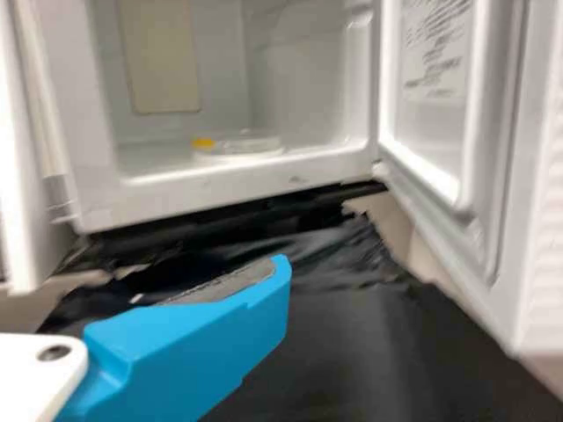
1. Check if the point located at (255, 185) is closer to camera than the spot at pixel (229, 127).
yep
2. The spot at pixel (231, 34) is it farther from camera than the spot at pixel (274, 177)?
yep
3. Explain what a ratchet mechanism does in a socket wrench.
It lets the wrench turn a fastener in one direction while the handle swings back freely in the other.
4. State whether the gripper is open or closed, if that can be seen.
Can't tell; only one finger is clearly visible.
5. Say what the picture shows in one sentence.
The picture shows a blue gripper finger in front of an open white microwave-like appliance with a small round item inside.
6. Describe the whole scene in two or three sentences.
A white microwave-like appliance stands with its door swung open to the right, and a low, round, clear or white item with a yellow patch sits inside it. Black sheet-like material covers the surface in front of the appliance. A bright blue gripper finger with a grey pad reaches in from the lower left, and the picture is somewhat blurry.
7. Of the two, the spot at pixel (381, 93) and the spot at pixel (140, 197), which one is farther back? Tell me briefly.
Farther: the spot at pixel (381, 93)
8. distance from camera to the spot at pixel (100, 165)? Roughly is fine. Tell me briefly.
Roughly 294 mm from the viewpoint.
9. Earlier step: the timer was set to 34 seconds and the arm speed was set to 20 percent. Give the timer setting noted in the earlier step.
34 seconds
